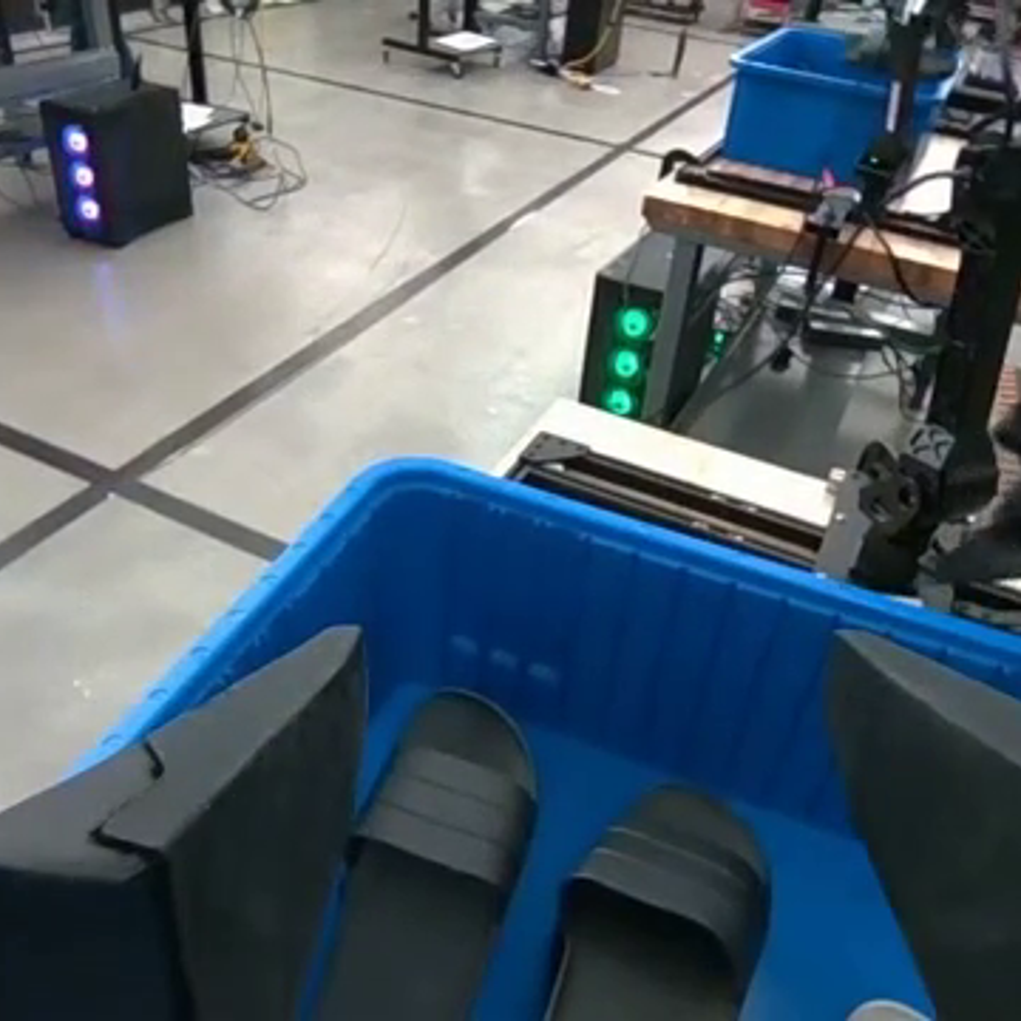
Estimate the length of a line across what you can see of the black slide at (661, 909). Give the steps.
True span ~ 11.0 cm
Edge pixels: (562, 897), (768, 922)
Span in the image = sqrt((768 - 562)**2 + (922 - 897)**2) = 208 px
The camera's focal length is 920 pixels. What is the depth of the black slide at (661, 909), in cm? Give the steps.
Distance = focal length * true span / span in the image = 920 * 11.0 / 208 = 48.7 cm
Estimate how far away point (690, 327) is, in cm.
232.3
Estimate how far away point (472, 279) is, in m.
3.500
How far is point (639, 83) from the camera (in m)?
6.100
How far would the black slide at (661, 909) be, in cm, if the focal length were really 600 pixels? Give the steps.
Distance = focal length * true span / span in the image = 600 * 11.0 / 208 = 31.7 cm
